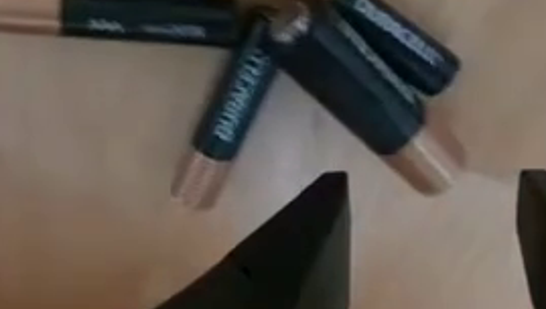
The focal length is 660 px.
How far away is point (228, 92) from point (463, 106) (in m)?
0.05

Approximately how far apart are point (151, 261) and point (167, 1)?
2.42 inches

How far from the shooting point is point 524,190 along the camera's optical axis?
0.321 feet

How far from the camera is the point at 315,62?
0.11 meters

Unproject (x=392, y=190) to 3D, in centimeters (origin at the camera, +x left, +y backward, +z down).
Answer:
(-2.7, -14.5, 0.8)

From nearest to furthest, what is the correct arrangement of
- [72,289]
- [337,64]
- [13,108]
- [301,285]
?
[301,285]
[337,64]
[13,108]
[72,289]

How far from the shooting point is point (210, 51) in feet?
0.43

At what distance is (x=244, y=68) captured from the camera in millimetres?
124

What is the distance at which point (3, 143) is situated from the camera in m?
0.14

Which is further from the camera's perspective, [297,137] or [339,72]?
[297,137]

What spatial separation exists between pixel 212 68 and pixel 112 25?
0.02 metres

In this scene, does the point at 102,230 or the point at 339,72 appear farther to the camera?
the point at 102,230

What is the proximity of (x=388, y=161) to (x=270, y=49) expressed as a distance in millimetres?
33

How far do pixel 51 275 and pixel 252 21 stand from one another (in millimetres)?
75

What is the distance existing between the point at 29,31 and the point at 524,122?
3.93 inches

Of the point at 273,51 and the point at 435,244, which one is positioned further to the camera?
the point at 435,244

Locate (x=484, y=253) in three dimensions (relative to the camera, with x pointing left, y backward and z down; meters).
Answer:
(-0.050, -0.154, 0.023)

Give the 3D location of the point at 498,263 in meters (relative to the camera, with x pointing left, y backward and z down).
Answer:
(-0.054, -0.155, 0.026)

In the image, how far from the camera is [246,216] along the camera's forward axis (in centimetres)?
14.8

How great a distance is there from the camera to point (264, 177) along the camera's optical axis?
143 millimetres

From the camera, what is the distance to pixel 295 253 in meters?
0.08

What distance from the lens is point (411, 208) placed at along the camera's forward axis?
147 millimetres

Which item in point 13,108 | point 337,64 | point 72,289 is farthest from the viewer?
point 72,289
